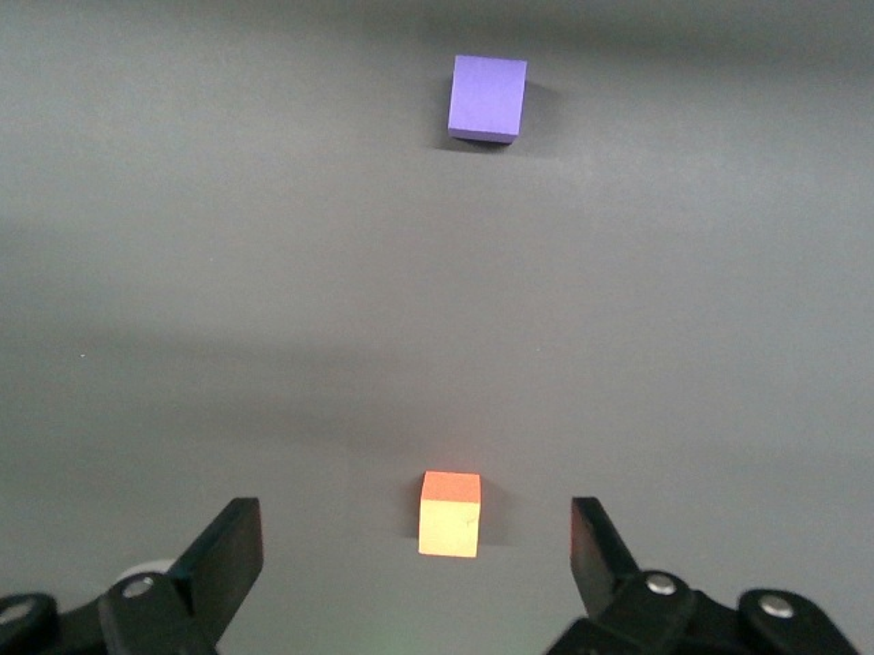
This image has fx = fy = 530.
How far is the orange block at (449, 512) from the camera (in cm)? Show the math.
Real size ≈ 8.4 cm
Edges: (446, 555), (452, 472)
Apparent size = √((452 − 446)² + (555 − 472)²) = 83 px
Depth = focal length × real size / apparent size = 530 × 8.4 / 83 = 53.6 cm
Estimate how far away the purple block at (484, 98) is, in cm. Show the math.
Real size ≈ 6.1 cm
Edges: (451, 95), (522, 103)
Apparent size = √((522 − 451)² + (103 − 95)²) = 71 px
Depth = focal length × real size / apparent size = 530 × 6.1 / 71 = 45.5 cm
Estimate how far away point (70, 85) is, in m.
0.52
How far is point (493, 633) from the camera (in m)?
0.62
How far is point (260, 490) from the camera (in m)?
0.60
